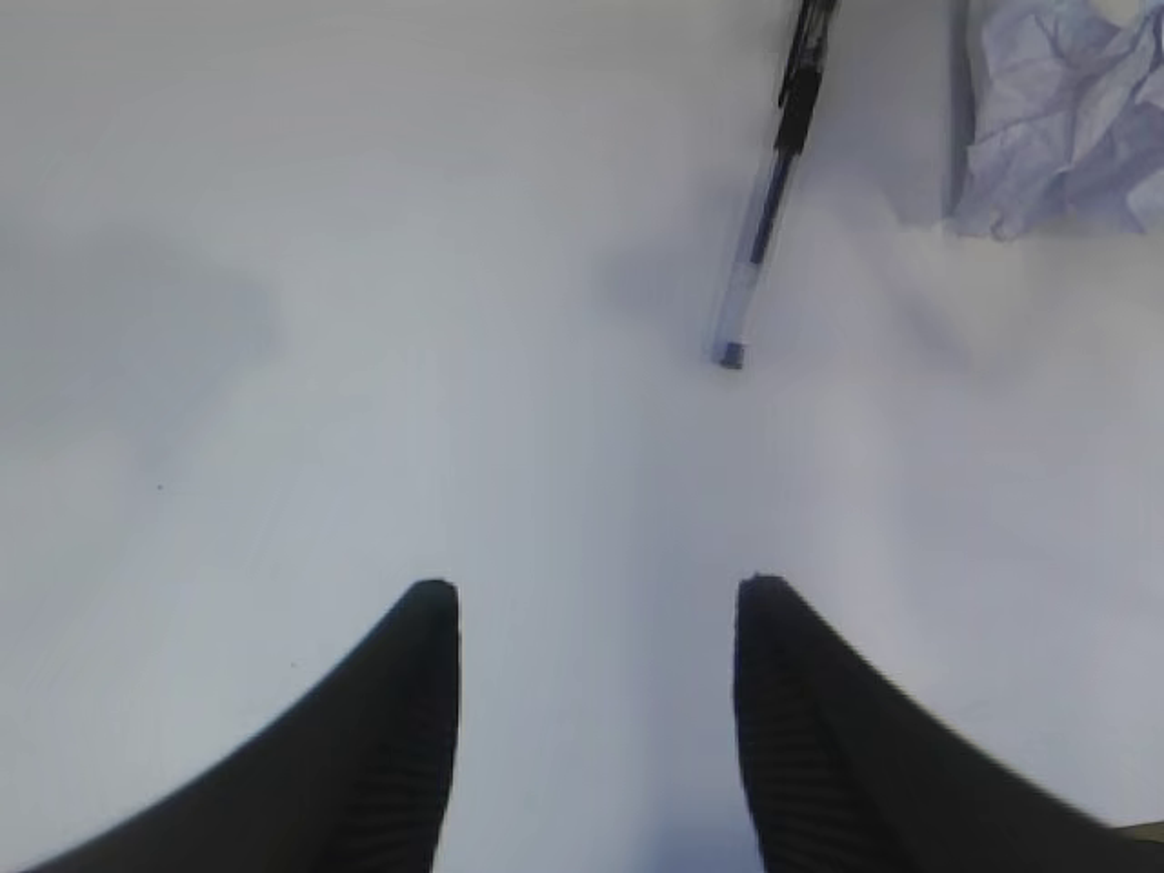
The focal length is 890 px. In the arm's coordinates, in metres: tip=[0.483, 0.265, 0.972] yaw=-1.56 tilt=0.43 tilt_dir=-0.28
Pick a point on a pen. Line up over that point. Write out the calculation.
Pen: at (810, 40)
Going straight down, the gripper lands at: (518, 523)
Offset right in the image ≈ 0.105 m
Offset up in the image ≈ 0.176 m
Image right, in the arm's axes = (cos(yaw), sin(yaw)) = (cos(-1.56), sin(-1.56)) = (0.011, -1.000)
Image up, in the arm's axes = (-sin(yaw), cos(yaw)) = (1.000, 0.011)
Move = offset right · image right + offset up · image up = 0.105 · (0.011, -1.000) + 0.176 · (1.000, 0.011) = (0.177, -0.103) m
Goal = tip + move = (0.483, 0.265) + (0.177, -0.103) = (0.660, 0.162) m
Distance to move = √(0.177² + (-0.103)²) = 0.205 m
Lined up before the move (within 0.02 m)? 0.205 ≥ 0.02, so no
